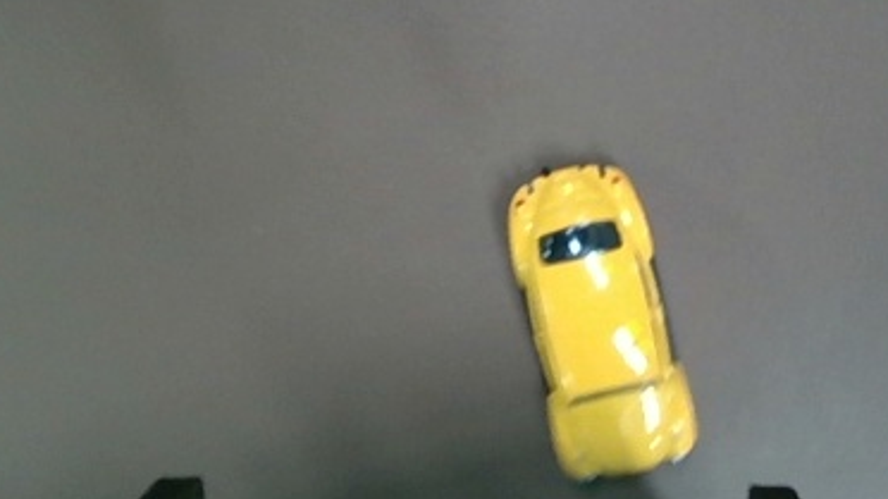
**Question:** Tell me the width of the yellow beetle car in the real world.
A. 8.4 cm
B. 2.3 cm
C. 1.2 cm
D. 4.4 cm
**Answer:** D. 4.4 cm

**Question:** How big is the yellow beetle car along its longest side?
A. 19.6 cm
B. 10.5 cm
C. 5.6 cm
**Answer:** B. 10.5 cm

